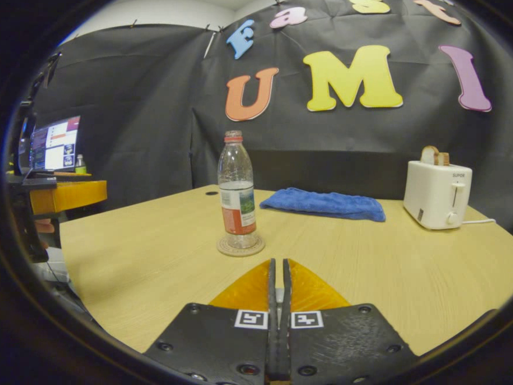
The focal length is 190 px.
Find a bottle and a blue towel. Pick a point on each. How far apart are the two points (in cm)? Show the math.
Bottle: at (235, 165), depth ≈ 27.5 cm
Blue towel: at (333, 205), depth ≈ 50.5 cm
Offset in the image plane ≈ 24.0 cm
Depth offset = 50.5 - 27.5 = 23.0 cm
Distance = √(offset in the image plane² + depth offset²) = √(24.0² + 23.0²) = 33.2 cm
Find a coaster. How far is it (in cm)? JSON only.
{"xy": [227, 250], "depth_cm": 29.8}
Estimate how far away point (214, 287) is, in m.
0.20
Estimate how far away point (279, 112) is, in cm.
73.7
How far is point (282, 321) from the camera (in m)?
0.06
